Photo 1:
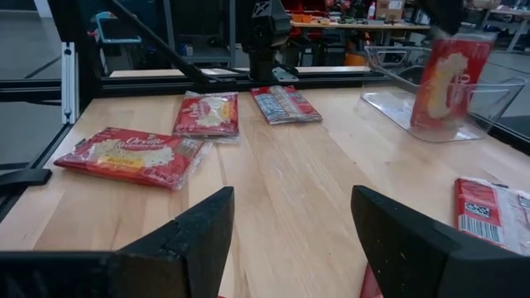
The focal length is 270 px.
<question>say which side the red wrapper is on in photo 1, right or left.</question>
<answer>left</answer>
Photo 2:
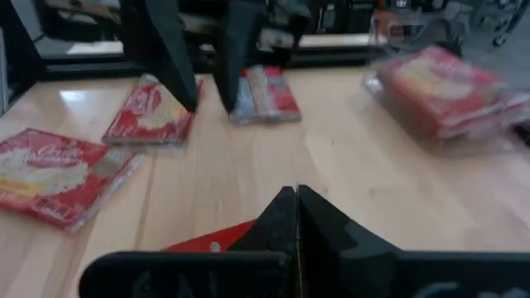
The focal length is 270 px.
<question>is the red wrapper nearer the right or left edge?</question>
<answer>left</answer>
